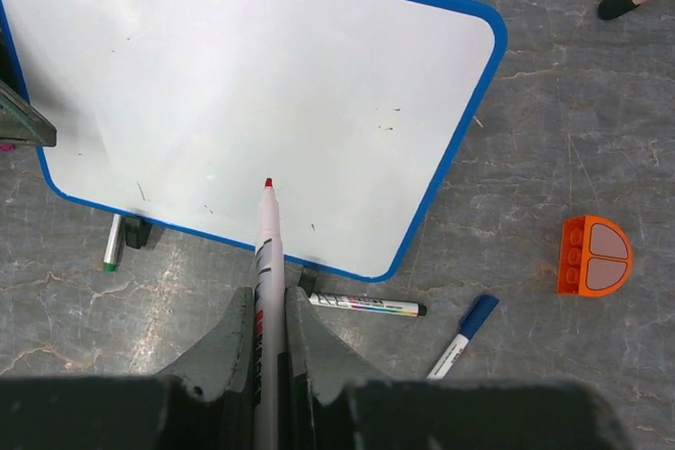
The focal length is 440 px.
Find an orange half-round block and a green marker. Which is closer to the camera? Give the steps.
Orange half-round block: at (596, 255), depth ≈ 33.9 cm
Green marker: at (113, 244), depth ≈ 38.5 cm
Compare the depths: 33.9 < 38.5
Closer to the camera: orange half-round block
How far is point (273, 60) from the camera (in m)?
0.26
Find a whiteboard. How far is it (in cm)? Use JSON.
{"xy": [203, 96], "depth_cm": 28.3}
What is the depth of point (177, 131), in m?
0.30
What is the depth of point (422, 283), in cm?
37.5
